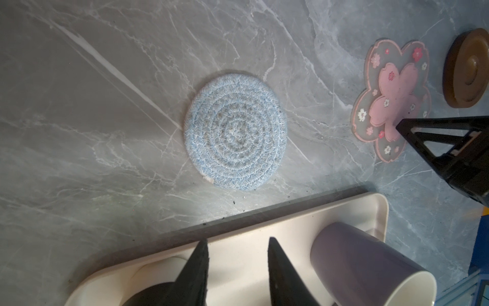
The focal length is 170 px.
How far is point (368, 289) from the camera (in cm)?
16.0
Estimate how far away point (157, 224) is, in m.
0.162
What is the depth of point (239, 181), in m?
0.175
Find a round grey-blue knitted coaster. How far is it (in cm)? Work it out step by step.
Location: (235, 132)
Opposite edges: (184, 127), (286, 135)
Size in the image = sqrt((286 - 184)**2 + (135 - 127)**2) = 102 px
Physical size ~ 10.4 cm
Distance from the camera = focal length * physical size / size in the image = 170 * 10.4 / 102 = 17.3 cm
